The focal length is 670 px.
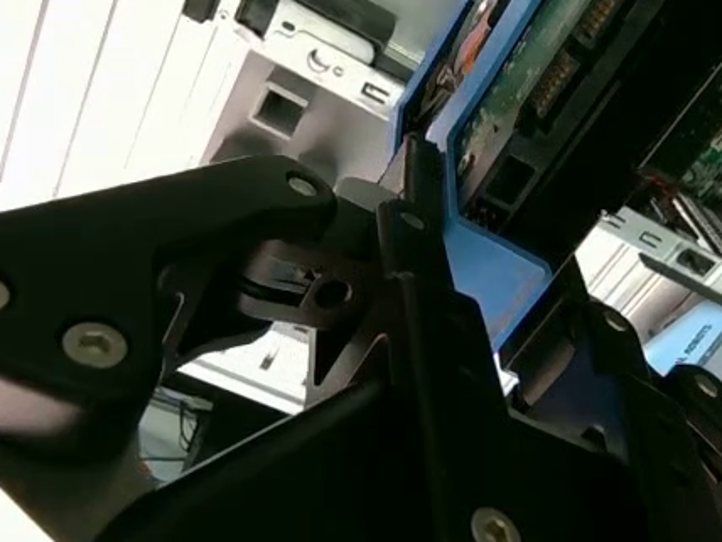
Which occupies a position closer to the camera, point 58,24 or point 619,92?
point 619,92

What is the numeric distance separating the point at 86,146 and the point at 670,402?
48.0 cm

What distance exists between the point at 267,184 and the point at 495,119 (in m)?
0.057

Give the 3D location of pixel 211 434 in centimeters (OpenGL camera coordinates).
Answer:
(-29.2, -32.4, -136.2)

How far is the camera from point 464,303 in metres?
0.096

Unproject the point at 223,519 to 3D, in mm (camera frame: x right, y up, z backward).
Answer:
(-12, -23, -63)

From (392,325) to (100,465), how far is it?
39 mm

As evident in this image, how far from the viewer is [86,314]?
0.239ft

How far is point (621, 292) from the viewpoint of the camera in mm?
527

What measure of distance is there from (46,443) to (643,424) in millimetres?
74

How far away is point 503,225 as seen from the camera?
135 mm

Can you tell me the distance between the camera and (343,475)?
0.072 metres

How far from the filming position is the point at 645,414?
93 mm

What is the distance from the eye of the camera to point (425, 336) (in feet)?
0.281

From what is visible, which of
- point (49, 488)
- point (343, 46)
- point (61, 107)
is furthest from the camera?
point (61, 107)

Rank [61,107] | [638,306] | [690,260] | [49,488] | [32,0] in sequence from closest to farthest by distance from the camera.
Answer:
[49,488] → [690,260] → [32,0] → [61,107] → [638,306]

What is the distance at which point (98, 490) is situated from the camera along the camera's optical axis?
6.9 cm

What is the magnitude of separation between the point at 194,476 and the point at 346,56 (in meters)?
0.237

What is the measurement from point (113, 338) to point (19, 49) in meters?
0.464

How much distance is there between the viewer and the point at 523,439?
86 mm

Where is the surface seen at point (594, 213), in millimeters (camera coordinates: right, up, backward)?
(47, 12, -130)

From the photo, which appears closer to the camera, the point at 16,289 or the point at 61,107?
the point at 16,289
